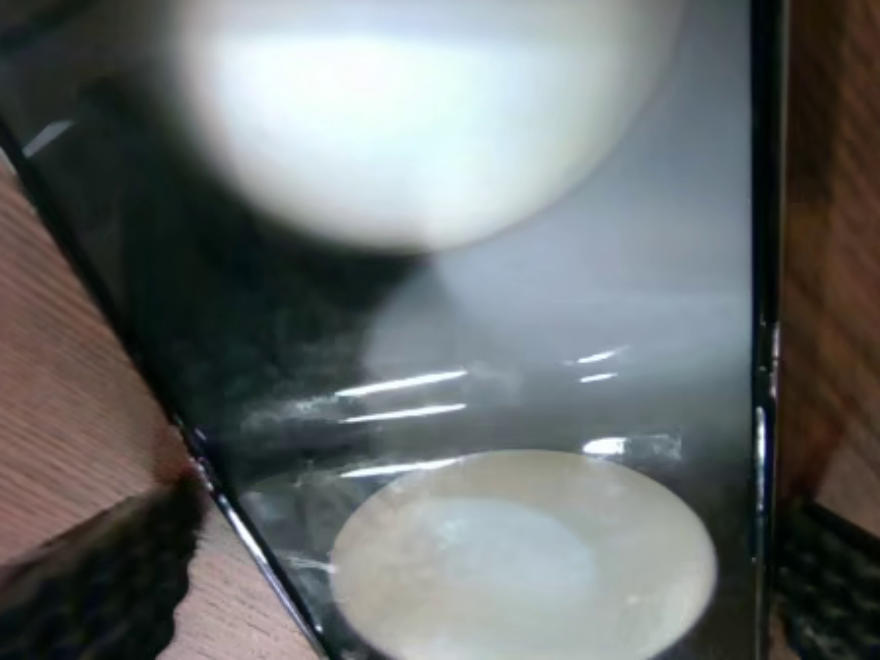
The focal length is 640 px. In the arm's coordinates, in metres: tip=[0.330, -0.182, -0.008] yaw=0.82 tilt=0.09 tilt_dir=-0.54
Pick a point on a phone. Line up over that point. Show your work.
Phone: pixel (363, 351)
Going straight down, the gripper lands at: (486, 532)
Gap right in the picture ≈ -0.016 m
Gap up in the picture ≈ 0.032 m
Picture right, in the arm's axes = (cos(yaw), sin(yaw)) = (cos(0.82), sin(0.82)) = (0.682, 0.731)
Picture up, in the arm's axes = (-sin(yaw), cos(yaw)) = (-0.731, 0.682)
Move = gap right · picture right + gap up · picture up = -0.016 · (0.682, 0.731) + 0.032 · (-0.731, 0.682) = (-0.034, 0.010) m
Target = tip + move = (0.330, -0.182) + (-0.034, 0.010) = (0.296, -0.172) m
Distance to move = √((-0.034)² + 0.010²) = 0.035 m
Lined up to begin with (within 0.02 m)? 0.035 ≥ 0.02, so no
